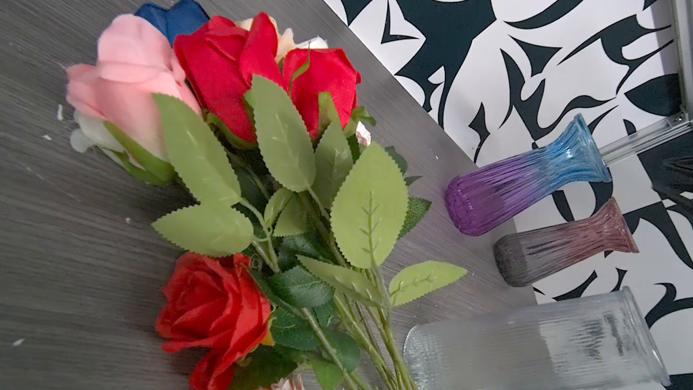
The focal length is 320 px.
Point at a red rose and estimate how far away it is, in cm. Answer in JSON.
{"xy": [214, 313], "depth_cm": 16.5}
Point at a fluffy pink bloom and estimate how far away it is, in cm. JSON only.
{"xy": [137, 70], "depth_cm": 13.2}
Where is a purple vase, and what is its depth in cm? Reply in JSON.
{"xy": [533, 253], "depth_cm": 62.3}
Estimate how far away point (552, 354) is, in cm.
26.1
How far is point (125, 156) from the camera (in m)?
0.148
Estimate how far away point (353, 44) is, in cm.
51.4
